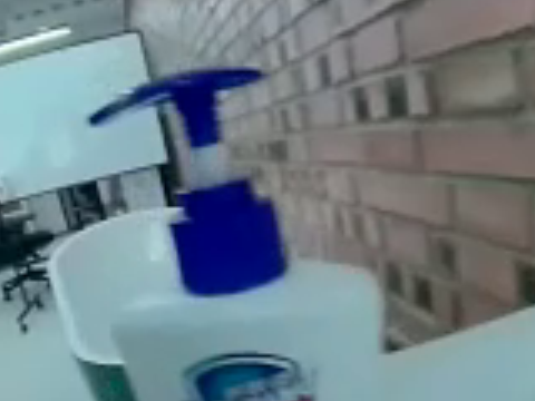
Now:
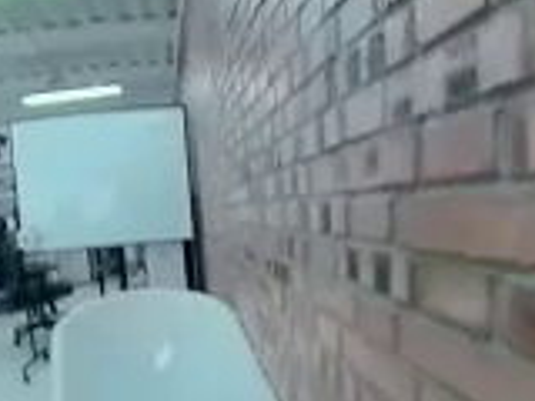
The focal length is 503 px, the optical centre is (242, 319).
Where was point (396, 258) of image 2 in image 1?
[410, 76]
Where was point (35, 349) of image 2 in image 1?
[26, 300]
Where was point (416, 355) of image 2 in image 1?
[444, 162]
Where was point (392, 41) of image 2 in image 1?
out of view
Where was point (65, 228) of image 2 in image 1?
[36, 174]
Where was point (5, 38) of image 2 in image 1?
out of view
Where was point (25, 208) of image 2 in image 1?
out of view
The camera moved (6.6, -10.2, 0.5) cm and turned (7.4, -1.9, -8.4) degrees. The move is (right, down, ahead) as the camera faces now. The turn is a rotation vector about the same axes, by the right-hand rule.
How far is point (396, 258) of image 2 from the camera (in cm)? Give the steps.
Match in image 1: (410, 76)
Lens distortion: too large to triangulate
Depth ≈ 51.3 cm
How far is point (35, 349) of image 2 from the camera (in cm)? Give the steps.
Match in image 1: (26, 300)
Lens distortion: too large to triangulate
Depth ≈ 336.0 cm
